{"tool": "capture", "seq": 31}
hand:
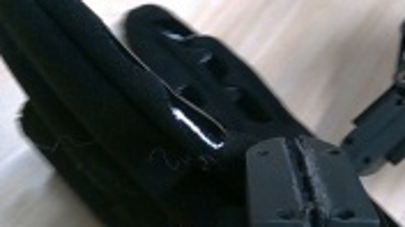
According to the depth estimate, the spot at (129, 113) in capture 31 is five inches from the camera.
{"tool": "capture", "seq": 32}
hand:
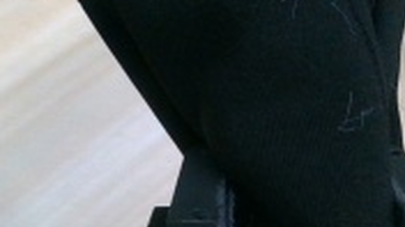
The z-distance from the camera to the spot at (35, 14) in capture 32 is thirteen inches.
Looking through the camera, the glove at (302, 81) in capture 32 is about three inches away.
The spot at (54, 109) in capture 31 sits five inches from the camera.
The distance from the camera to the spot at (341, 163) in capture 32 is three inches.
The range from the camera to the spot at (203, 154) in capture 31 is five inches.
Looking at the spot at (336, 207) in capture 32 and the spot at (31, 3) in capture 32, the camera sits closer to the spot at (336, 207) in capture 32.
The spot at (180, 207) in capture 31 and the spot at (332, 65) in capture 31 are seven inches apart.
